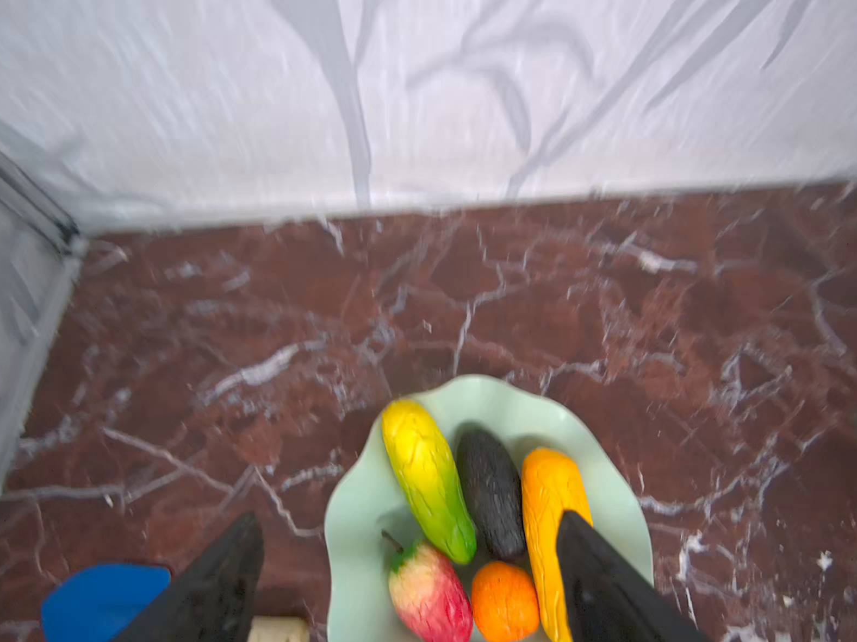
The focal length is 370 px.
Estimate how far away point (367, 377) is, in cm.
37.0
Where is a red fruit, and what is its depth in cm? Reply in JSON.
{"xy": [430, 600], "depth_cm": 25.1}
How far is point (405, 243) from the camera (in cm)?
44.5
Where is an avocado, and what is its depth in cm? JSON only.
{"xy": [488, 473], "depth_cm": 28.3}
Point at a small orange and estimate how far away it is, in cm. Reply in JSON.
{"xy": [506, 614], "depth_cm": 25.1}
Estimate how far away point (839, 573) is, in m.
0.301
